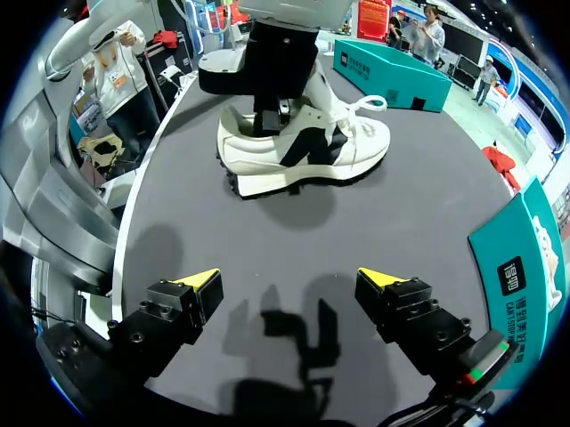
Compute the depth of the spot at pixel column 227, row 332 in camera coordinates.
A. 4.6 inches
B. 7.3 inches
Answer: B
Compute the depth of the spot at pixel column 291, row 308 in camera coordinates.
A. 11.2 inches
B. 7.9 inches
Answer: B
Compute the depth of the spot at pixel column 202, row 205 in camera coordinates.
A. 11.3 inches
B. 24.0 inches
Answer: A
